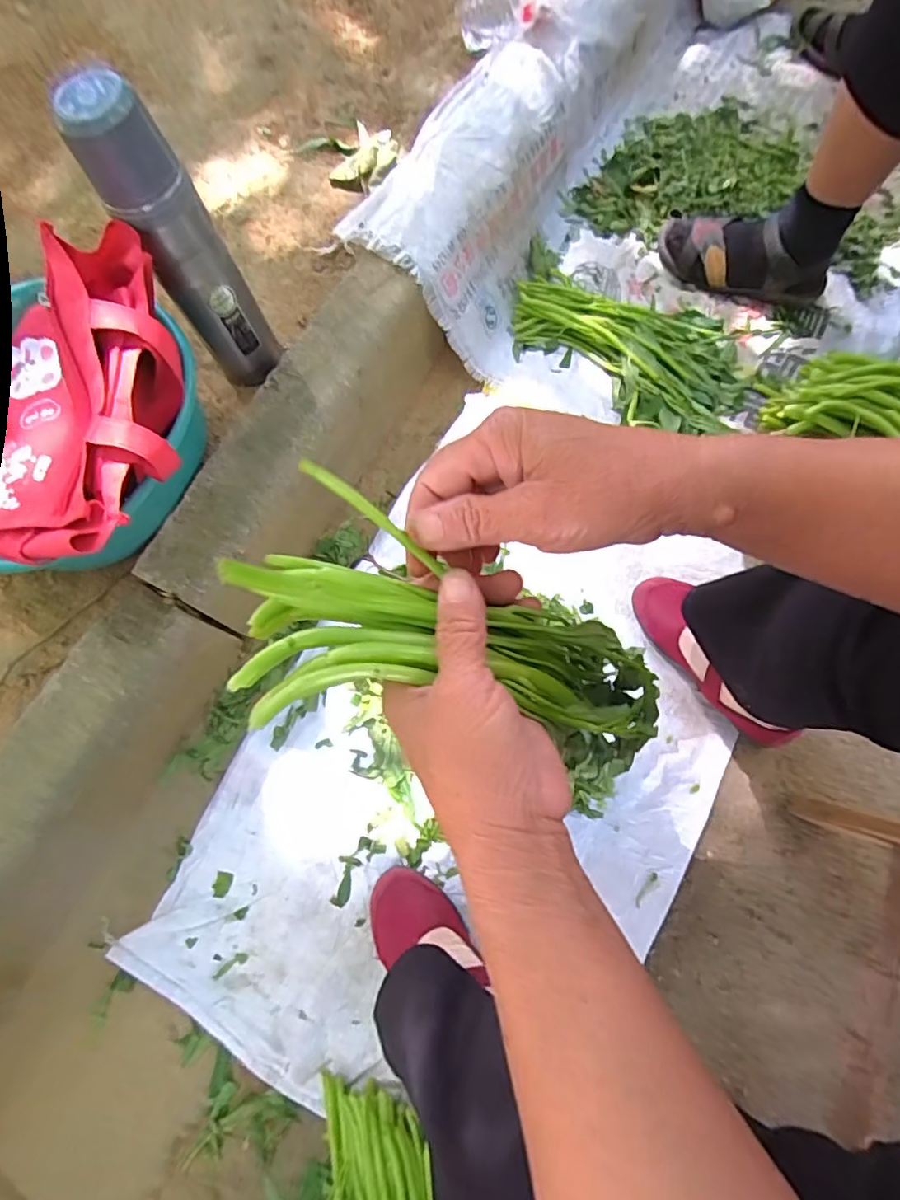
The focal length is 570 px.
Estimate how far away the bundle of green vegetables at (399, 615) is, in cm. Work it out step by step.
Opposite edges: (220, 563), (615, 779)
Real size ≈ 22.4 cm
Apparent size = sqrt((615 - 220)^2 + (779 - 563)^2) = 450 px
Distance = focal length * real size / apparent size = 570 * 22.4 / 450 = 28.4 cm
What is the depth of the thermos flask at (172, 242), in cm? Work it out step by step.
Opposite edges: (70, 74), (264, 381)
Real size ≈ 34.8 cm
Apparent size = sqrt((264 - 70)^2 + (381 - 74)^2) = 363 px
Distance = focal length * real size / apparent size = 570 * 34.8 / 363 = 54.6 cm
